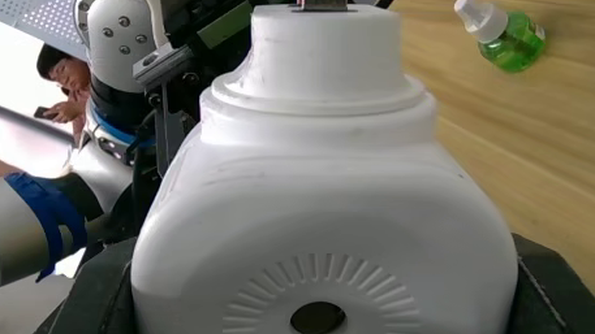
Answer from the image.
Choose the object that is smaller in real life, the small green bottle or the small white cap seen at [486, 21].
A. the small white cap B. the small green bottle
A.

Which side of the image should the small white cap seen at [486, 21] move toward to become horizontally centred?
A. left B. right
A.

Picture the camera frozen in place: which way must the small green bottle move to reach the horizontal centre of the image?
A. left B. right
A.

